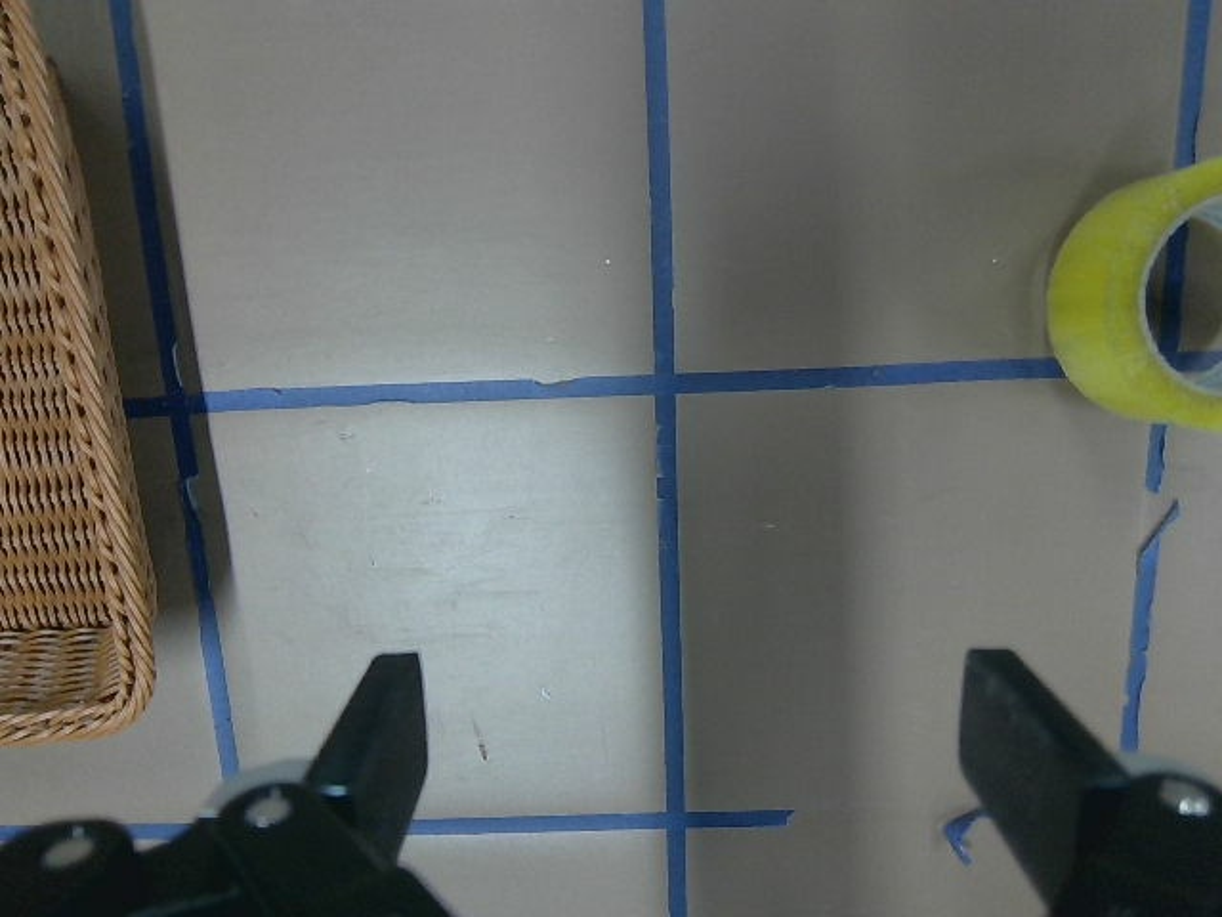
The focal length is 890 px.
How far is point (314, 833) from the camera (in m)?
0.095
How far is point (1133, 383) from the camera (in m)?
0.366
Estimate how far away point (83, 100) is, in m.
0.402
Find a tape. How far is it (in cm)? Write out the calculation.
Location: (1129, 316)
Opposite edges: (1134, 184), (1134, 419)
Apparent span = 419 − 184 = 235 px
Real span ≈ 10.1 cm
Depth = focal length × real span ÷ apparent span = 890 × 10.1 ÷ 235 = 38.3 cm
